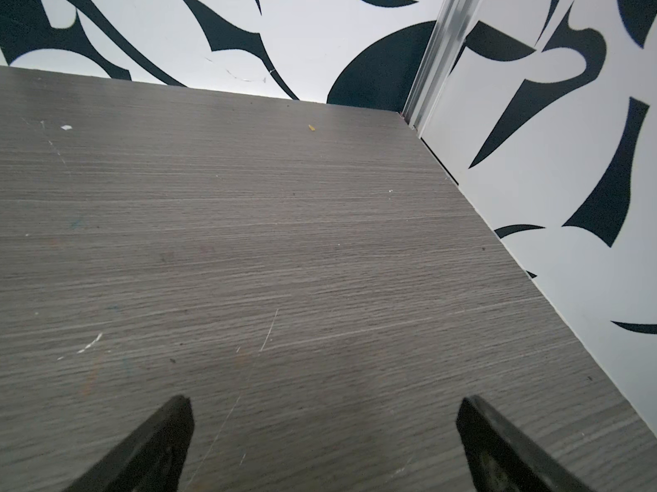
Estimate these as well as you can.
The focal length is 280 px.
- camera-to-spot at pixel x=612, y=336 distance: 0.257 metres
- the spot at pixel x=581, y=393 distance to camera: 0.194 metres
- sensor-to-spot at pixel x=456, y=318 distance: 0.212 metres
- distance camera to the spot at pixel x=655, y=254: 0.229 metres
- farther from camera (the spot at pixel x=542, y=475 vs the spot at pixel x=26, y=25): The spot at pixel x=26, y=25
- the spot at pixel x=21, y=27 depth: 0.305 metres
